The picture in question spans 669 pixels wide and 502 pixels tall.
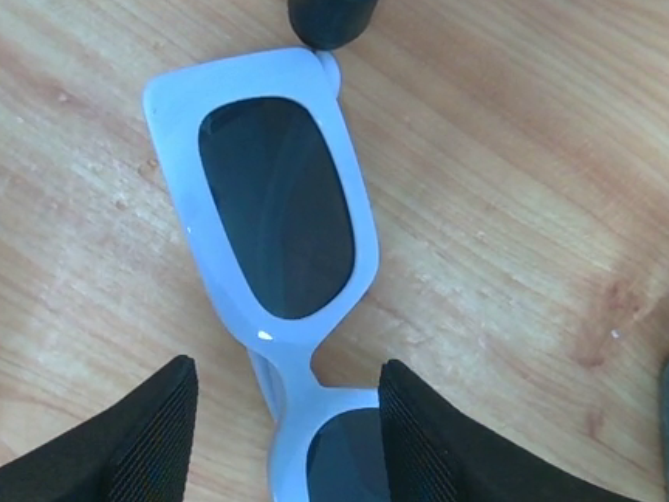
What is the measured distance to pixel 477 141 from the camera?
17.4cm

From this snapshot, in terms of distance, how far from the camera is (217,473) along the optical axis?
0.183 metres

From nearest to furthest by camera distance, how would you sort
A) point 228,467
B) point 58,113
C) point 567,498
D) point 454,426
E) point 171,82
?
point 567,498 < point 454,426 < point 171,82 < point 58,113 < point 228,467

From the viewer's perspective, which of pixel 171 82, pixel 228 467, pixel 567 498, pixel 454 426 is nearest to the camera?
pixel 567 498

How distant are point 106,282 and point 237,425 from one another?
5.3cm

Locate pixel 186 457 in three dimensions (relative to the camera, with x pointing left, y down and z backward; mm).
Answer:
(30, 42, -131)

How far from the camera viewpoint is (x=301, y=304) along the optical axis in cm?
14.7

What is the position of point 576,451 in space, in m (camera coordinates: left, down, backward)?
(-0.069, 0.057, -0.192)

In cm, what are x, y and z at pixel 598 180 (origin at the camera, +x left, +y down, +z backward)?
(-6.8, -1.8, -17.9)

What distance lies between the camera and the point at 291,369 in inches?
5.68

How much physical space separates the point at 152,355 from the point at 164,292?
18 millimetres

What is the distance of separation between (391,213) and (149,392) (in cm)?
8.3

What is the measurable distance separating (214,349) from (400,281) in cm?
5.3

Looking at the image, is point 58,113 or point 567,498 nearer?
point 567,498

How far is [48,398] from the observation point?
17.6cm

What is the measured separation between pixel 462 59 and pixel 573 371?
89mm

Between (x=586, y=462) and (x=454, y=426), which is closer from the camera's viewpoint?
(x=454, y=426)

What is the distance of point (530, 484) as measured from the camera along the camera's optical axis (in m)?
0.081

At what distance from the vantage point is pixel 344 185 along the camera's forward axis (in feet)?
0.508

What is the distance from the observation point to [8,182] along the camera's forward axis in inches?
6.49

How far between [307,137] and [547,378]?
0.314 feet

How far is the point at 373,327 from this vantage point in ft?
0.591
